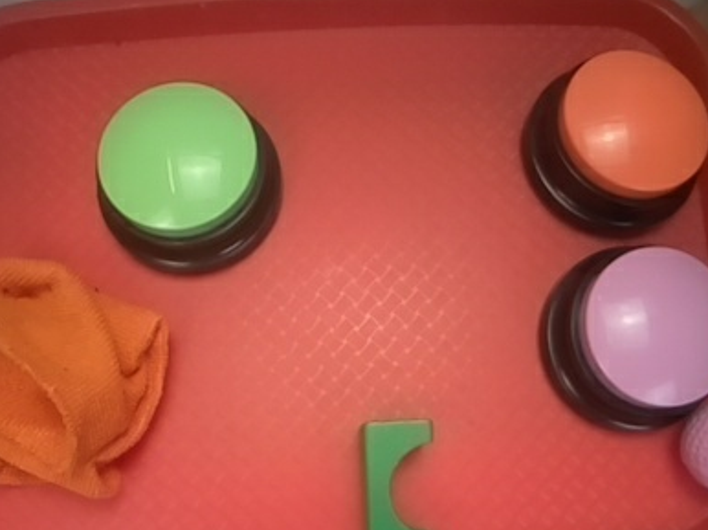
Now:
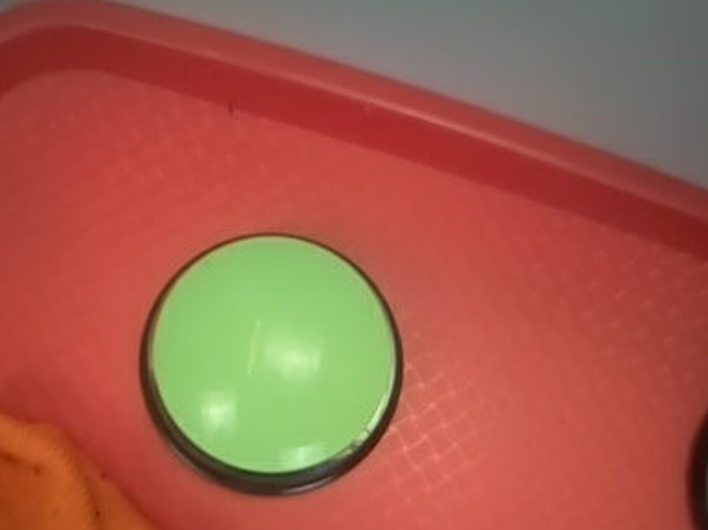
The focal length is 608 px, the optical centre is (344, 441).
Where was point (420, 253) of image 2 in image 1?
[272, 85]
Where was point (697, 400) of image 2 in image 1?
[513, 118]
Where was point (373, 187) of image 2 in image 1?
[226, 56]
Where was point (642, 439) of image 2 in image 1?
[479, 157]
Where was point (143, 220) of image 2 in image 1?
[82, 127]
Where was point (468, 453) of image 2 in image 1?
[349, 205]
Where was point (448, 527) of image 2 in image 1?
[351, 259]
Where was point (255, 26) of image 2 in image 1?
out of view
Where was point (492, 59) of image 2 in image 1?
out of view
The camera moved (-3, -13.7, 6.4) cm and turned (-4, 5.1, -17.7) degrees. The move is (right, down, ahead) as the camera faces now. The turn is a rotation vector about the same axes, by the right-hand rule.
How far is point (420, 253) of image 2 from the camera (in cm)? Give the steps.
Match in image 1: (272, 85)
Lens distortion: too large to triangulate
Depth ≈ 21.8 cm
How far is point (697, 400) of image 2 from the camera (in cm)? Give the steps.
Match in image 1: (513, 118)
Lens distortion: too large to triangulate
Depth ≈ 23.1 cm
